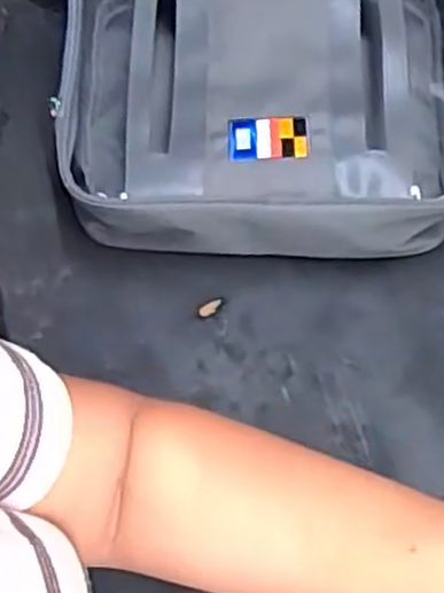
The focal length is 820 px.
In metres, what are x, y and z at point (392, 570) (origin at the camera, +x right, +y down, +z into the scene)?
(0.061, 0.098, 0.294)

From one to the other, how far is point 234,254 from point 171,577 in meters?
0.25

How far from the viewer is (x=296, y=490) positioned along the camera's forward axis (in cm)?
32.6

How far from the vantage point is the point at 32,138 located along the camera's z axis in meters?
0.61

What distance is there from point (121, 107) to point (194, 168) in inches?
4.98

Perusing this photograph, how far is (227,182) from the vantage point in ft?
1.65

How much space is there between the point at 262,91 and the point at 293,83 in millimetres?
21

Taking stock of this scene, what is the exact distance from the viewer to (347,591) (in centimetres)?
30.8

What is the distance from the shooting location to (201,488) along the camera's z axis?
0.34 meters

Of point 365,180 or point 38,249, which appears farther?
point 38,249

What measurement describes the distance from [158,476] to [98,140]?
318 millimetres

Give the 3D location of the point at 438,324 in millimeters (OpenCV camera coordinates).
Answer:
(143, 18, 537)

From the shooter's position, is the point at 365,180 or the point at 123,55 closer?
the point at 365,180

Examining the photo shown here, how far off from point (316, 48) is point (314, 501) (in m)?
0.34

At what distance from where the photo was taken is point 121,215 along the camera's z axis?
0.51m

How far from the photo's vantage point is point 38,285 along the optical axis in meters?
0.56

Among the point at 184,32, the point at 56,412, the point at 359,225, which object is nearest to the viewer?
the point at 56,412

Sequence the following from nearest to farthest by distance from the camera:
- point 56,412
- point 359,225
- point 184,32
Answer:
point 56,412 < point 359,225 < point 184,32

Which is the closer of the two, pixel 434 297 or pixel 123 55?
pixel 434 297

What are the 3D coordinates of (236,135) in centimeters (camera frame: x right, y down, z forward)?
(0.9, -10.1, 51.0)

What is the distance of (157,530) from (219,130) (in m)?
0.27

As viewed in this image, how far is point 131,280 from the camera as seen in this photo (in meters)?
0.56

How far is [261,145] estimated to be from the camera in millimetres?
510
